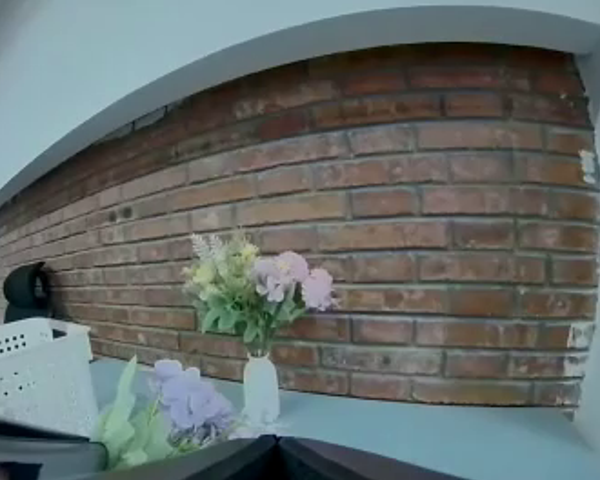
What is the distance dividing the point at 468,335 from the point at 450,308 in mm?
62

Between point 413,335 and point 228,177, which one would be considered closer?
point 413,335

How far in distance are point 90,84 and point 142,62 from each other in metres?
0.20

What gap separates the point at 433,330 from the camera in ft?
1.49

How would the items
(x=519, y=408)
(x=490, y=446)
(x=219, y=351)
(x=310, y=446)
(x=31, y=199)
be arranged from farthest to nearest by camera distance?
(x=31, y=199) → (x=219, y=351) → (x=519, y=408) → (x=490, y=446) → (x=310, y=446)

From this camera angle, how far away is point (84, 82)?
22.47 inches

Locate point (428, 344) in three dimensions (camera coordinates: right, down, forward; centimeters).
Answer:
(23.8, 18.2, 45.6)

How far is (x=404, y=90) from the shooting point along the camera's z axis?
486 mm

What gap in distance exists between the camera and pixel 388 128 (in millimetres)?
494

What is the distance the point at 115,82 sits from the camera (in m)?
0.53

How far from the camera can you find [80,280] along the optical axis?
0.76m

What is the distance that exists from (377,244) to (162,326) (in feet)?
1.83

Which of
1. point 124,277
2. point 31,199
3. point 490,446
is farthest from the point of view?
point 31,199

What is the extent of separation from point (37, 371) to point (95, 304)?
0.62m

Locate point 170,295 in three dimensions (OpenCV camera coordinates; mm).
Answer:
(-325, 130, 631)

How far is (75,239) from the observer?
2.514ft

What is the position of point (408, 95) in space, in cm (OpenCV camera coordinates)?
(19.6, -26.9, 48.4)

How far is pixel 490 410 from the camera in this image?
0.40 m

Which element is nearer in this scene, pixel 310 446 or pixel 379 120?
pixel 310 446

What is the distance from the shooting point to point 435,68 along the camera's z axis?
46.9 centimetres

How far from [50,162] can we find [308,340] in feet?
3.20

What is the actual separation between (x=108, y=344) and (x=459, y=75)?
112.8cm

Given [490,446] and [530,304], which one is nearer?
[490,446]
